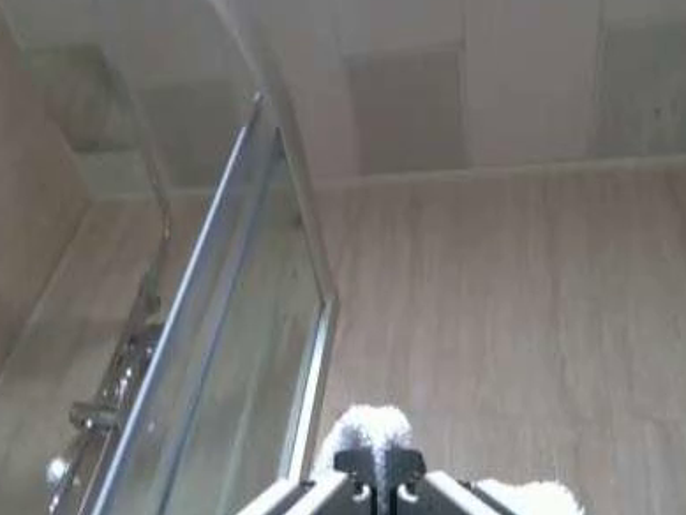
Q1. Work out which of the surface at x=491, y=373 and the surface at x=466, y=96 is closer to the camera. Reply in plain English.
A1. Looking at the surface at x=491, y=373 and the surface at x=466, y=96, what sits nearer the lens is the surface at x=491, y=373.

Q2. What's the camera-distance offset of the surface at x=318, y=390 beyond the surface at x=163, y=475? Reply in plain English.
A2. The depth offset of the surface at x=318, y=390 relative to the surface at x=163, y=475 is 0.50 metres.

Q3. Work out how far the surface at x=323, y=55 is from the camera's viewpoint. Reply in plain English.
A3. Relative to the camera, the surface at x=323, y=55 sits at a depth of 1.43 metres.

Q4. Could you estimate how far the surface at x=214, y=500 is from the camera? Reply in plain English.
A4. The estimated depth of the surface at x=214, y=500 from the camera is 0.84 metres.

